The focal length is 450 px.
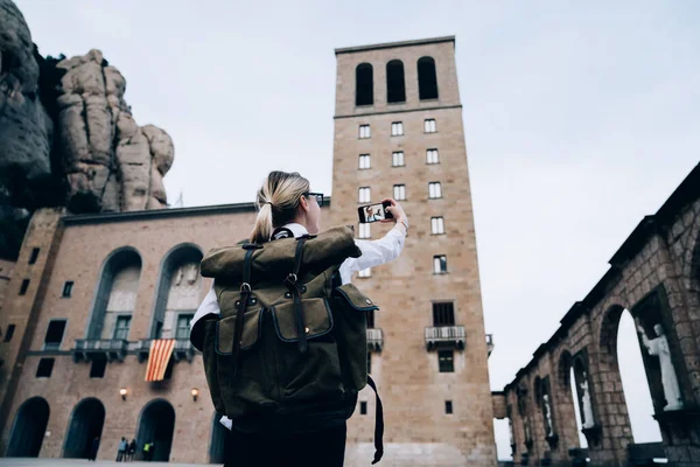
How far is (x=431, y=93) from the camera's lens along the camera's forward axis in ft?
123

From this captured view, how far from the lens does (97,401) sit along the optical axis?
1206 inches

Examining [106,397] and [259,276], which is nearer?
[259,276]

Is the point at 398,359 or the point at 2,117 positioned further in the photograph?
the point at 2,117

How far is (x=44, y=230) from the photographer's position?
116ft

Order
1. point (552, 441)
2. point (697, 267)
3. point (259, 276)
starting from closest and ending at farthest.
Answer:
point (259, 276) < point (697, 267) < point (552, 441)

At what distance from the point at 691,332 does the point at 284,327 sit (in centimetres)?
1358

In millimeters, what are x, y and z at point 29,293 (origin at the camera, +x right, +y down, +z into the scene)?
(-23729, 4452, 33000)

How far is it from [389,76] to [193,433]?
104ft

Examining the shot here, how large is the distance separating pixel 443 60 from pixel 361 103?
26.2 ft

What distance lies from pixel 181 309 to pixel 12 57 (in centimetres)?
2826

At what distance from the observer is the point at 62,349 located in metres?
31.6

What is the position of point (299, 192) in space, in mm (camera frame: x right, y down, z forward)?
(-312, -255, 2738)

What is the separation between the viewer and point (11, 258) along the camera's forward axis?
3828cm

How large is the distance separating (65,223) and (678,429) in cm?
4079

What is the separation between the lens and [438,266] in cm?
2970

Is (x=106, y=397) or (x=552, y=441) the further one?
(x=106, y=397)

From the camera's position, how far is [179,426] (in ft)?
92.9

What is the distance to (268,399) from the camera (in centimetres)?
192

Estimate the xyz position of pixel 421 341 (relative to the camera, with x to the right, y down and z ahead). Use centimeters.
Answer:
(448, 674, 2781)

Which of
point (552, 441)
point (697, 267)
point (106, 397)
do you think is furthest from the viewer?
point (106, 397)

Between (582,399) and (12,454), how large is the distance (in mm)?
34804

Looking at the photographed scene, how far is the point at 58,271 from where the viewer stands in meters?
34.6
